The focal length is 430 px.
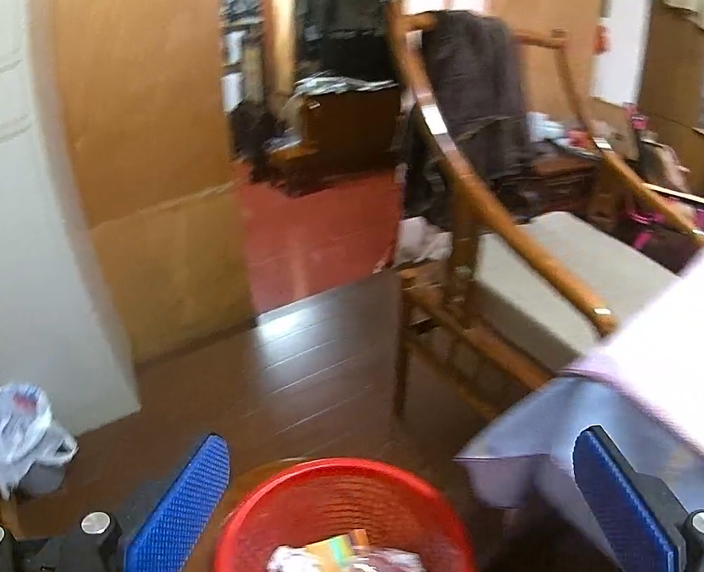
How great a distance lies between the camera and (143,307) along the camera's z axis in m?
1.38

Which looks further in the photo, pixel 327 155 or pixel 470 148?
pixel 327 155

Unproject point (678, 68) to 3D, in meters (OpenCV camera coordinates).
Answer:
(1.742, -1.267, 1.605)

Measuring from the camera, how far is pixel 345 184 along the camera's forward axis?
10.350 feet

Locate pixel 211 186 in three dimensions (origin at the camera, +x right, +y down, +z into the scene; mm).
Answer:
(-474, -335, 1346)

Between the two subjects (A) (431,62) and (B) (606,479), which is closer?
(B) (606,479)

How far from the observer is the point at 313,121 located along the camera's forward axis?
3.03m

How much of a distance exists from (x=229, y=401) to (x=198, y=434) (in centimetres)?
14.8

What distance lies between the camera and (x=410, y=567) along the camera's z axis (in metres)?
0.34

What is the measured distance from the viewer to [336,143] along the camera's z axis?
322.9cm

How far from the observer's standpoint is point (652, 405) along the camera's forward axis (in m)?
0.17

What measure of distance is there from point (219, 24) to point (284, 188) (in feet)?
6.69

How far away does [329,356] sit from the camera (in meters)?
1.36

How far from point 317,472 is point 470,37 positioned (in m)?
0.75

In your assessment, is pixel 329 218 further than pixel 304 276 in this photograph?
Yes

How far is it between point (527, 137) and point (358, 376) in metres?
0.83

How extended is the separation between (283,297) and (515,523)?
1613 millimetres

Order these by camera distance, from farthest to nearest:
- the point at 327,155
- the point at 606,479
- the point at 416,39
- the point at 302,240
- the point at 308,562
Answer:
1. the point at 327,155
2. the point at 302,240
3. the point at 416,39
4. the point at 308,562
5. the point at 606,479

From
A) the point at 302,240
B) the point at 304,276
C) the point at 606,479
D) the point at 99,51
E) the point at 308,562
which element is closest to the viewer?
the point at 606,479

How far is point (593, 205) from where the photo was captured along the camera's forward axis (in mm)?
959

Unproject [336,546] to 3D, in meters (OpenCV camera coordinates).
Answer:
(-0.022, 0.254, 0.362)

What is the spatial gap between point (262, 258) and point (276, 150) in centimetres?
136.1

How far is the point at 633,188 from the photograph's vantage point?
0.82m
